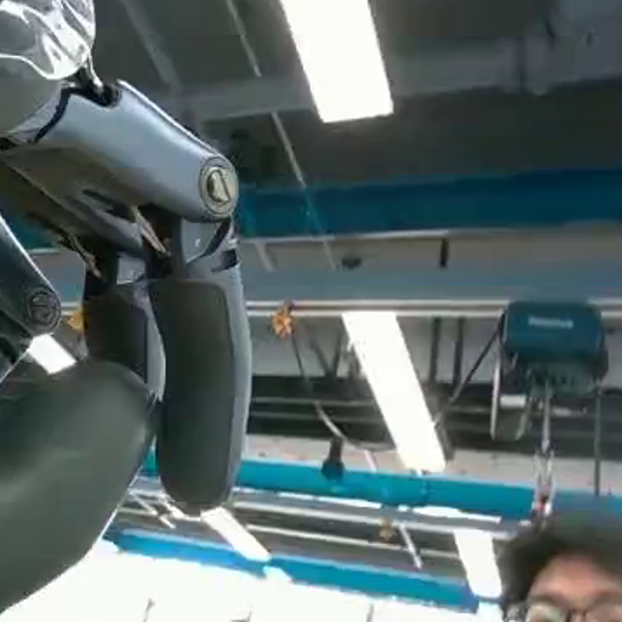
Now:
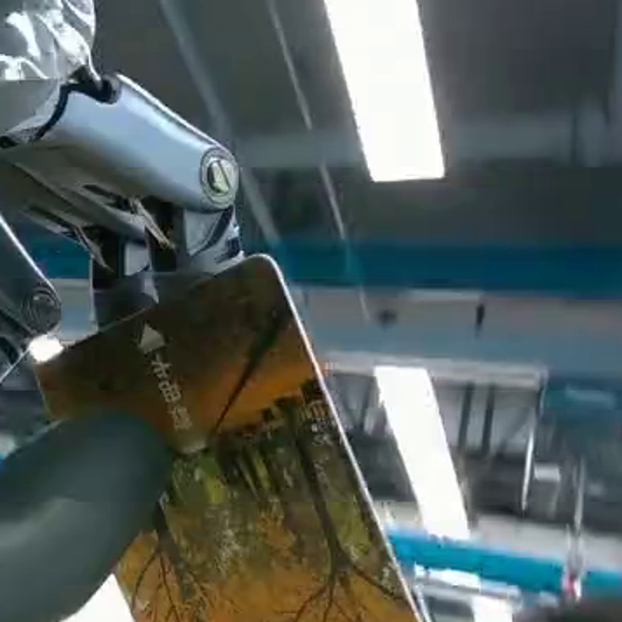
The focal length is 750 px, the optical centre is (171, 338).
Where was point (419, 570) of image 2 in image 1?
[402, 508]
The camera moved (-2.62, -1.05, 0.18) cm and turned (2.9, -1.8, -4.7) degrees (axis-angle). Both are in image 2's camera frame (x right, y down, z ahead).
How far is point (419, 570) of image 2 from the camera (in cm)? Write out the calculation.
In image 1: (402, 508)
Lens distortion: small
With the camera's turn undone = (402, 508) rotated by (-2.9, 1.8, 4.7) degrees = (415, 570)
Disparity in x = 415 - 419 = -4 px, too small to triangulate
Depth: about 385.4 cm
